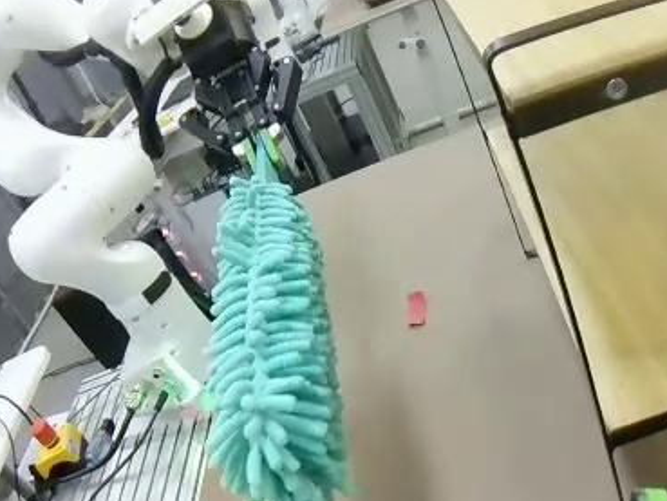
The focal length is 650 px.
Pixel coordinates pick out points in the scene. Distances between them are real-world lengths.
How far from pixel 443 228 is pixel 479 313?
0.626ft

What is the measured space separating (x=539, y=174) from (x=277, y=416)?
324mm

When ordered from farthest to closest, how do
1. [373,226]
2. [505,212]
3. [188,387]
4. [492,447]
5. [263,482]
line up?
[188,387] > [373,226] > [505,212] > [492,447] > [263,482]

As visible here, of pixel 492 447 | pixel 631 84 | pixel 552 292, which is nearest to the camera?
pixel 631 84

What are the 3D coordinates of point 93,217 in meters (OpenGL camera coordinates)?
(-0.342, 0.052, -0.884)

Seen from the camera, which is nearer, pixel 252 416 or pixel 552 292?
pixel 252 416

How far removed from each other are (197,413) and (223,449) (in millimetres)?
717

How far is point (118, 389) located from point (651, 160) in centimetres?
101.7

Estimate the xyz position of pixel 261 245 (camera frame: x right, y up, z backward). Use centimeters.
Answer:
(-4.9, 0.4, -43.5)

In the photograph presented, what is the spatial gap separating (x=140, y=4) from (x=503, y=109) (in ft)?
1.73

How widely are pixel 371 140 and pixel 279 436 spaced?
244.6 cm

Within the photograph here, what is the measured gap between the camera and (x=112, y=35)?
2.213 feet

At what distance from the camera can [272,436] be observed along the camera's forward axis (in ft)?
0.99

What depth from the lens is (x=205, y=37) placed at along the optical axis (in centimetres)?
60.3

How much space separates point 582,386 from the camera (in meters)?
0.53

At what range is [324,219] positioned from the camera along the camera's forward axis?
1007mm

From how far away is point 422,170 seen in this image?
3.276ft

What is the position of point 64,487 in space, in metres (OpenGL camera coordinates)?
(-0.471, -0.384, -0.996)

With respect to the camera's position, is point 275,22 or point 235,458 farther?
point 275,22

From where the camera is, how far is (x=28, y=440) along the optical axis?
1049 mm

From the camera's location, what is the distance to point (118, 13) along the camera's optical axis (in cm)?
65.0

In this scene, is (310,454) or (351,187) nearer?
(310,454)

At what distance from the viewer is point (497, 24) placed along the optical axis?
297mm
